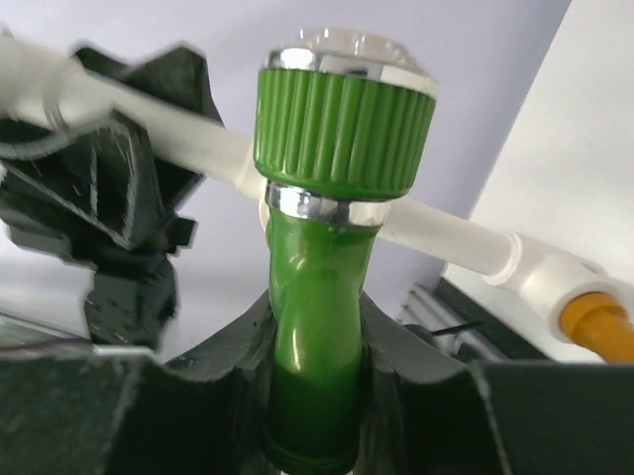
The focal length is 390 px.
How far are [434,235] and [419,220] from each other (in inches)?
0.45

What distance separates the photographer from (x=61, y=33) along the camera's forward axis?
55.3 cm

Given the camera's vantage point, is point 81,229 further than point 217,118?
Yes

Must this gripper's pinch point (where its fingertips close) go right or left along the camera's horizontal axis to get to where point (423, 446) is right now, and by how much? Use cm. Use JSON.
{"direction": "right", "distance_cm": 1.7}

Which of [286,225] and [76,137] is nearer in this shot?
[286,225]

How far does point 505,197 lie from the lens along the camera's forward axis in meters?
0.54

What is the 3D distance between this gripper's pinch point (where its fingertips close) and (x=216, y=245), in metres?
0.56

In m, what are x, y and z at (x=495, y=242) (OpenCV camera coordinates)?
(0.095, 0.000, 0.205)

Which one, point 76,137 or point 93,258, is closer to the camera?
point 76,137

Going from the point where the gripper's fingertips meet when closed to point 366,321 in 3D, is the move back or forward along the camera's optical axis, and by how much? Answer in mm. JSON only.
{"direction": "back", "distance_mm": 44}

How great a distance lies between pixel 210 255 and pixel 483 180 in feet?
1.62

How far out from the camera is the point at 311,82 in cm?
7.6

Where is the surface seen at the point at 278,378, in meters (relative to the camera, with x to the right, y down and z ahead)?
(-0.009, 0.030, 0.085)

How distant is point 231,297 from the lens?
0.70m

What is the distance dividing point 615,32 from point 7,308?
0.96m

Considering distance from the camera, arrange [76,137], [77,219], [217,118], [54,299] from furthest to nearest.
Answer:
[54,299], [77,219], [217,118], [76,137]

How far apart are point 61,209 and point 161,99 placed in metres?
0.15

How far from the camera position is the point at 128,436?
3.9 cm

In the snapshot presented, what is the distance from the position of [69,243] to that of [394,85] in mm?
294

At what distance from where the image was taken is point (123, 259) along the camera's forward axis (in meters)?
0.30

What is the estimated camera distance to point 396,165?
83 millimetres

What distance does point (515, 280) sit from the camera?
20.9 cm

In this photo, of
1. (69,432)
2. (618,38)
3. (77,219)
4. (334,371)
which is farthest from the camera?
(618,38)

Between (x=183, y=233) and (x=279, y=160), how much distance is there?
25.2 centimetres

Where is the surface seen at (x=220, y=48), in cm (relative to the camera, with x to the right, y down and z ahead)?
(-14.8, -29.4, 58.3)

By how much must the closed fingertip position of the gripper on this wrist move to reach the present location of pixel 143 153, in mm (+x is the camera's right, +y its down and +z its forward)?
(-68, -53, 4)

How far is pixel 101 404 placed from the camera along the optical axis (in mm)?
34
